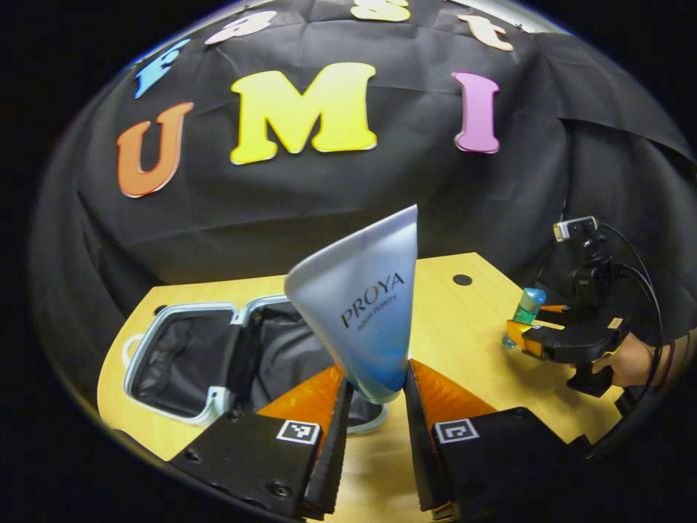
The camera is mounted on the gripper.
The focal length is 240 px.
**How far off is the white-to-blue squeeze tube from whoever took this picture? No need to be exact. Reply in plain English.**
It's 3 inches away.

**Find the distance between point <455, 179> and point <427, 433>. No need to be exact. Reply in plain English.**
Around 25 inches.

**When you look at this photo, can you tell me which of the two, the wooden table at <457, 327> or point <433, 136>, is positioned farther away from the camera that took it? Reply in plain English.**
Point <433, 136> is further away.

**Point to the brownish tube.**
I can't spot any brownish tube.

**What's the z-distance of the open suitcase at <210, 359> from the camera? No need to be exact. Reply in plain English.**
The open suitcase at <210, 359> sits about 12 inches away.

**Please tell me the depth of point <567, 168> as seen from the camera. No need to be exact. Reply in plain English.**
Somewhere near 20 inches.

